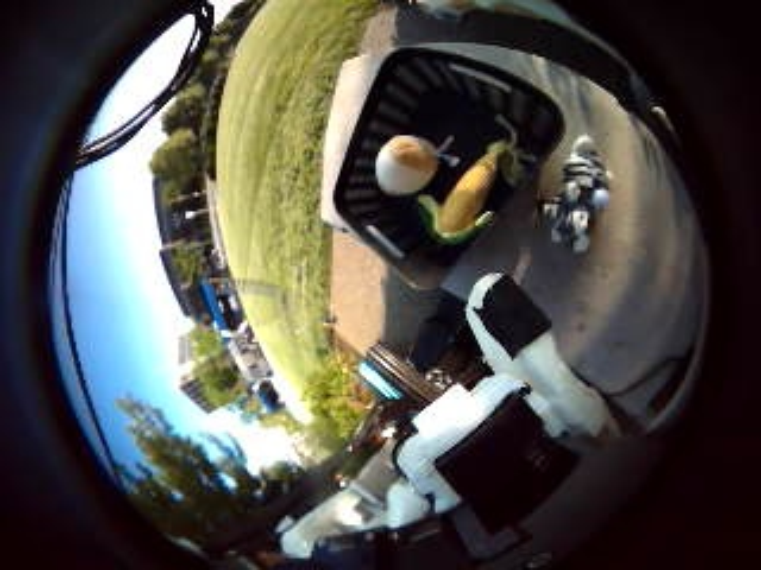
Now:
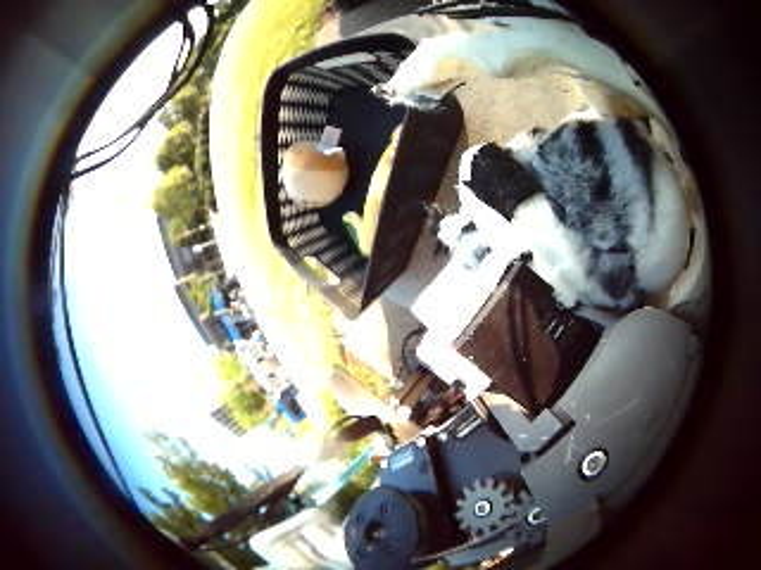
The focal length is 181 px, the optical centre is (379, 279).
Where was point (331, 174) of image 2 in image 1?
[422, 158]
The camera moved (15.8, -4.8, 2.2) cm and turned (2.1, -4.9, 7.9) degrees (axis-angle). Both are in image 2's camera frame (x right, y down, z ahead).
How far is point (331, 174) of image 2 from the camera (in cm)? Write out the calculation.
Same point in image 1: (422, 158)
Lens distortion: too large to triangulate
Depth ≈ 28.0 cm
